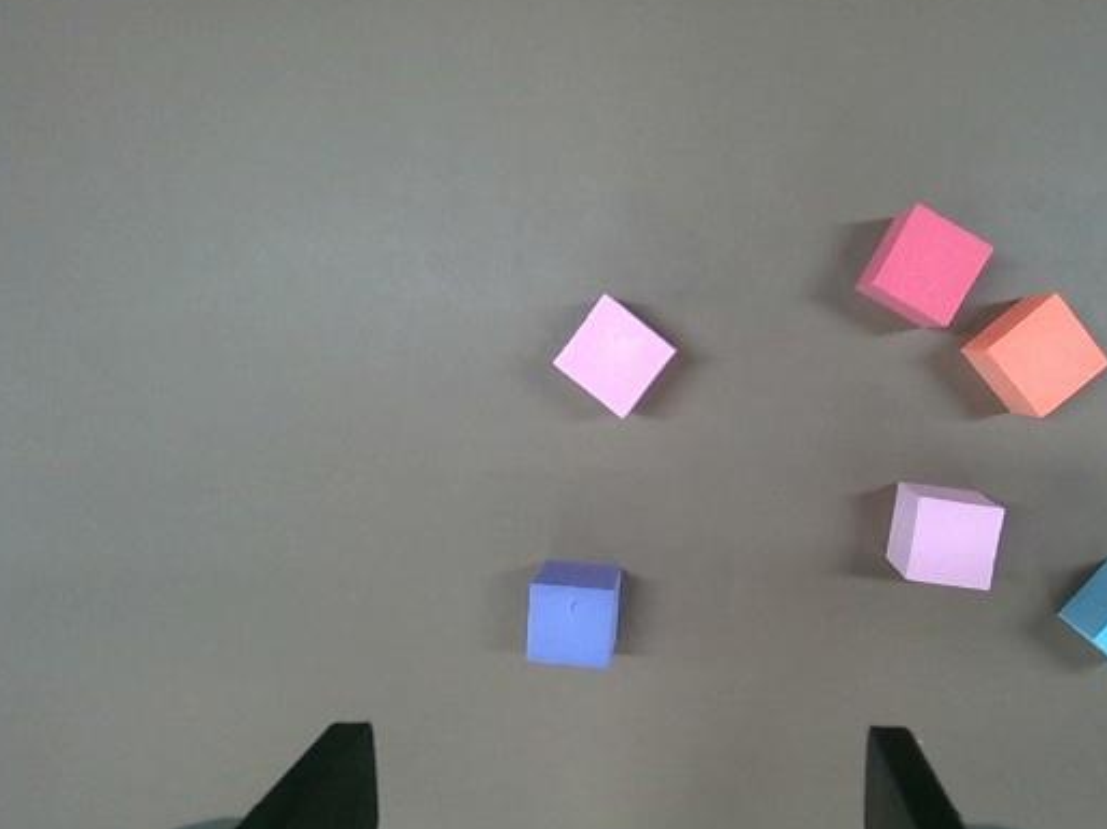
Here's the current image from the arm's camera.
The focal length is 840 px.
Operator: Is the orange block at (1037, 354) small enough across to fit a 6 inches opening?
Options: Yes | No
Robot: Yes
Operator: Depth estimate for the orange block at (1037, 354), please.
Options: 72.8 inches | 22.2 inches | 40.2 inches
Robot: 22.2 inches
